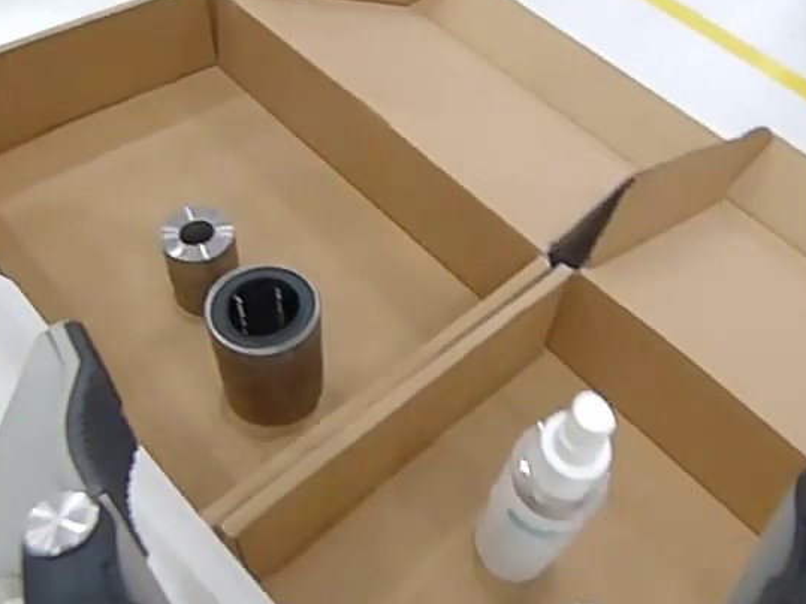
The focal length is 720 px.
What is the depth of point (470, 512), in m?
0.354
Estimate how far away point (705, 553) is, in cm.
35.7
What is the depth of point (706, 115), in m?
1.590
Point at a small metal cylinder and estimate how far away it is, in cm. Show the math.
Location: (262, 313)
Edge pixels: (260, 266), (268, 425)
Span in the image = sqrt((268 - 260)^2 + (425 - 266)^2) = 159 px
Actual span: about 8.1 cm
Depth = focal length * actual span / span in the image = 720 * 8.1 / 159 = 36.7 cm
